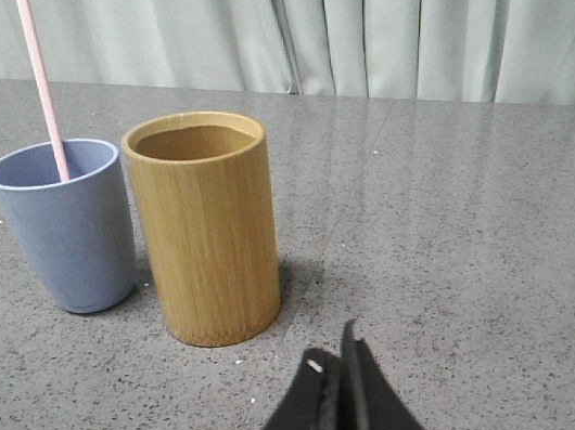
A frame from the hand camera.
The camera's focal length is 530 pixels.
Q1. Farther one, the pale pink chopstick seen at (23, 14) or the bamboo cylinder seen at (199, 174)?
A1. pale pink chopstick

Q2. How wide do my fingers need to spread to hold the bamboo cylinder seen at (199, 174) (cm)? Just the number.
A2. 7.6

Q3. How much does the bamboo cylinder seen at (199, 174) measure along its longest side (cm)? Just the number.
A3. 15.1

